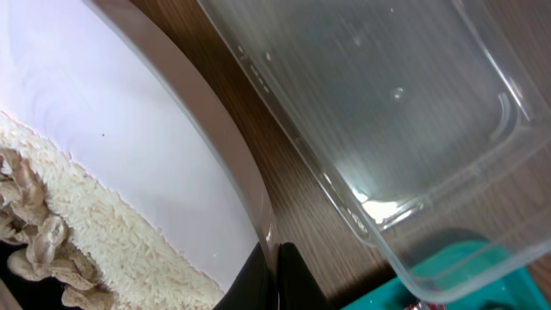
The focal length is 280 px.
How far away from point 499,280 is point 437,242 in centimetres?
6.3

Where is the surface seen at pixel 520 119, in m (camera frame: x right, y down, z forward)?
(0.210, -0.032, 0.238)

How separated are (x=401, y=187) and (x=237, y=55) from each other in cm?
18.6

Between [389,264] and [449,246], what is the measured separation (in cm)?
5.5

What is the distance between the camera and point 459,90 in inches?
9.46

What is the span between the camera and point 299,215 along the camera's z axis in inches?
9.95

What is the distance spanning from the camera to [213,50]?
0.820ft

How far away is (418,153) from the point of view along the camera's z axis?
0.245 metres

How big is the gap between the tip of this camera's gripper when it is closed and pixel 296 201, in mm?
159

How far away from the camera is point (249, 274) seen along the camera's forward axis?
0.227 feet

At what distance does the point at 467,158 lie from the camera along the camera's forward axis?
0.797 ft

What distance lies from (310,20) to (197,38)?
101 millimetres

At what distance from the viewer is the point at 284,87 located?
245mm

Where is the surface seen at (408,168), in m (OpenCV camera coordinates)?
(0.116, 0.010, 0.246)

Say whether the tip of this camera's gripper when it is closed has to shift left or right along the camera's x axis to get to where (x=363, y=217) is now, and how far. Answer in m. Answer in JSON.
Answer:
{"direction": "right", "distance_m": 0.078}

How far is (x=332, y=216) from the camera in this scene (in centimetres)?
25.2

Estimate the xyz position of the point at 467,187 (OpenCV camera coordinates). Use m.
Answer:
(0.169, 0.027, 0.245)

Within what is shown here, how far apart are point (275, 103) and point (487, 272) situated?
18.6cm

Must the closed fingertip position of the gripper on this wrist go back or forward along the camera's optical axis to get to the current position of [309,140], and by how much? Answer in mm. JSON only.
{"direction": "forward", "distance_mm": 152}

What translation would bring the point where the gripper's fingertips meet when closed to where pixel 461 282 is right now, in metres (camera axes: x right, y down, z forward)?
(0.099, 0.033, 0.051)

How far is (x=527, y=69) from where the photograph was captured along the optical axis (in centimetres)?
23.6

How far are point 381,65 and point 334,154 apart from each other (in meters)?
0.087
